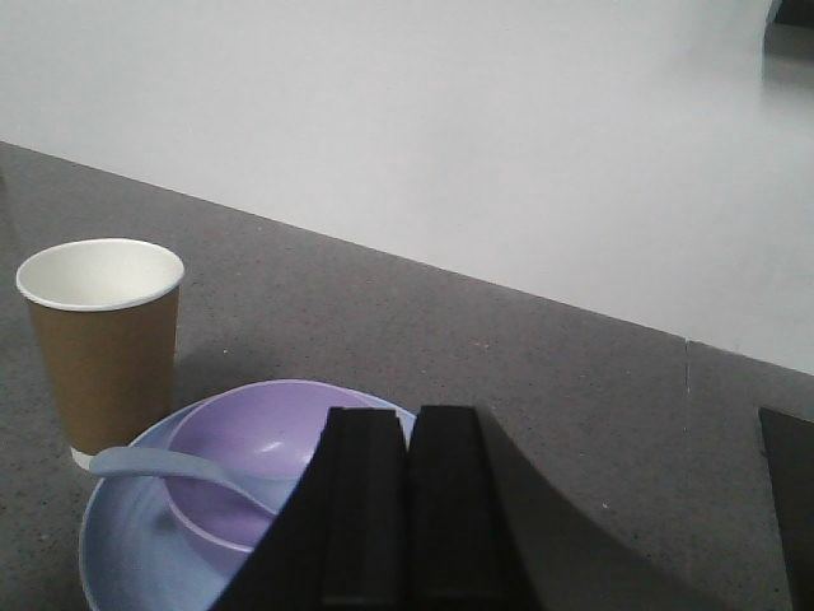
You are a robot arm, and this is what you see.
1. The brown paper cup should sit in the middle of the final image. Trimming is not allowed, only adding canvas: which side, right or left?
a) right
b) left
b
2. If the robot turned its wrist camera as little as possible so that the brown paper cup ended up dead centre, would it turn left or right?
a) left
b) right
a
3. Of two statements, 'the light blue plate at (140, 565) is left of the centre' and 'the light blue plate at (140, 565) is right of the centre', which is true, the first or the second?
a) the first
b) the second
a
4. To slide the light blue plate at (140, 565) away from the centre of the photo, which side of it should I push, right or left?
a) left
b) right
b
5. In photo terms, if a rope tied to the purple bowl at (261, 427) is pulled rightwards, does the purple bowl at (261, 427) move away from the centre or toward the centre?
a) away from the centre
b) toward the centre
b
